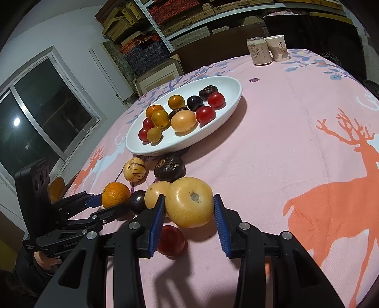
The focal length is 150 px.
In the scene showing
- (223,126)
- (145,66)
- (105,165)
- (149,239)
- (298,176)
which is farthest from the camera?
(145,66)

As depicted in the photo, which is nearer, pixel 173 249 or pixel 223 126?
pixel 173 249

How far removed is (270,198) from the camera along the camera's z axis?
117 millimetres

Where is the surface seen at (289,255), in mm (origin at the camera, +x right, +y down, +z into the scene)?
(49, 49, 46)

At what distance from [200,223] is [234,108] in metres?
0.162

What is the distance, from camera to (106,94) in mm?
1316

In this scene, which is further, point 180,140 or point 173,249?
point 180,140

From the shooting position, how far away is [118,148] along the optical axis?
37.9 cm

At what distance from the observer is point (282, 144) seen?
0.149 meters

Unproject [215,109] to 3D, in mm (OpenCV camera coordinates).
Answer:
(48, -82, 256)

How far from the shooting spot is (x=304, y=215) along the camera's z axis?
0.088 metres

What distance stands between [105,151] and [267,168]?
44.6 centimetres

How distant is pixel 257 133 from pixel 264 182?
7.5cm

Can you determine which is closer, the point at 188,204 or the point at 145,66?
the point at 188,204

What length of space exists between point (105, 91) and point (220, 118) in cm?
160.1

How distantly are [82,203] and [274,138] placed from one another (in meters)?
0.296

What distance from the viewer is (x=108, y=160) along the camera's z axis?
0.353 metres

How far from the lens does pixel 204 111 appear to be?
0.719 ft

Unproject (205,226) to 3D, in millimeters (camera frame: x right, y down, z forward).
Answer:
(15, 71, 130)

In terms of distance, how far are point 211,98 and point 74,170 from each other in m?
1.348

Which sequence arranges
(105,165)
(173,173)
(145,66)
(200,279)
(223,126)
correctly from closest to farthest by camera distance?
(200,279) < (173,173) < (223,126) < (105,165) < (145,66)

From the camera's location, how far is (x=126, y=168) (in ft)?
0.717

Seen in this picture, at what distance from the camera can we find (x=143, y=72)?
5.026 feet
